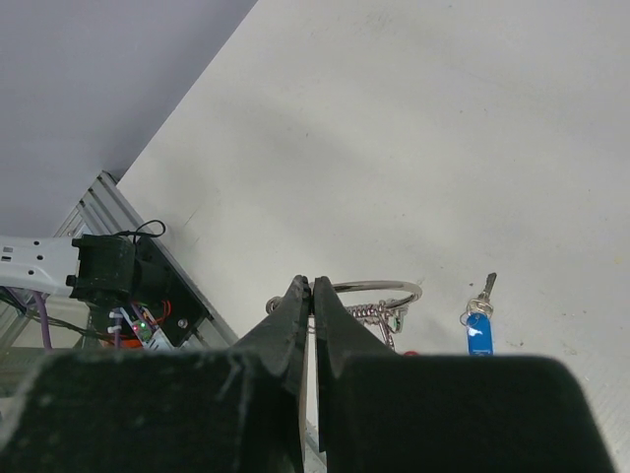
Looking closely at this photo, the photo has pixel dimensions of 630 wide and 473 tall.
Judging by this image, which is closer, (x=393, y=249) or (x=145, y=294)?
(x=393, y=249)

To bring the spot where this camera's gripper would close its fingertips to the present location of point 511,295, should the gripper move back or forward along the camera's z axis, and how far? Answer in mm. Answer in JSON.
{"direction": "forward", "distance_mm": 235}

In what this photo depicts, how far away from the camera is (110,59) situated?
2.116 feet

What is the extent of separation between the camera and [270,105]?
1.980ft

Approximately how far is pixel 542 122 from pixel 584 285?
18.3 cm

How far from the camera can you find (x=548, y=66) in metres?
0.435

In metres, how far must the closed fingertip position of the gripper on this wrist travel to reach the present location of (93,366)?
0.118

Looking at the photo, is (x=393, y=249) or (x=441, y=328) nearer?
(x=441, y=328)

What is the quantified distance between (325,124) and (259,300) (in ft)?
0.860

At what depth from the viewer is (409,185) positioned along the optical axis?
1.525ft

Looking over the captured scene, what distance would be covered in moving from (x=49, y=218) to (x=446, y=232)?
724mm

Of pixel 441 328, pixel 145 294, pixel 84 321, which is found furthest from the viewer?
pixel 84 321

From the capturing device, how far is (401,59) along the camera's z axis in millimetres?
524

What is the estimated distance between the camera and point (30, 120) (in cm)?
61.9

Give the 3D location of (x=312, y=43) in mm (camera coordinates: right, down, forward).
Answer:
(-6, -310, 604)

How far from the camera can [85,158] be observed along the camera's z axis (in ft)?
2.331

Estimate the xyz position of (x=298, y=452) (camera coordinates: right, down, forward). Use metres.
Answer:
(-0.003, 0.041, 0.074)

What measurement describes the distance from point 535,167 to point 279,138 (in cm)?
34.4

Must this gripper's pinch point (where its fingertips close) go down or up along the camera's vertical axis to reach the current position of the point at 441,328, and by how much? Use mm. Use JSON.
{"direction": "down", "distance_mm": 76}

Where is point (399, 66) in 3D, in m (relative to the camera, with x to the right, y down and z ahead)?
(0.113, -0.237, 0.522)

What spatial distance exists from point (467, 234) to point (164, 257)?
17.25 inches

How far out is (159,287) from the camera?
550mm

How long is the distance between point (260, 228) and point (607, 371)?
1.368 feet

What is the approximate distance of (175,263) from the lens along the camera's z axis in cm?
59.1

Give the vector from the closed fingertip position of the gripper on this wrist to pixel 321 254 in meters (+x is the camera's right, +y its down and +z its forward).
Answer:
(0.008, 0.002, 0.339)

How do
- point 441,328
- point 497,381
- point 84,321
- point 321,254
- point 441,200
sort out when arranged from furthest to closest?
point 84,321
point 321,254
point 441,200
point 441,328
point 497,381

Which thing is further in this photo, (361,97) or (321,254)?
(361,97)
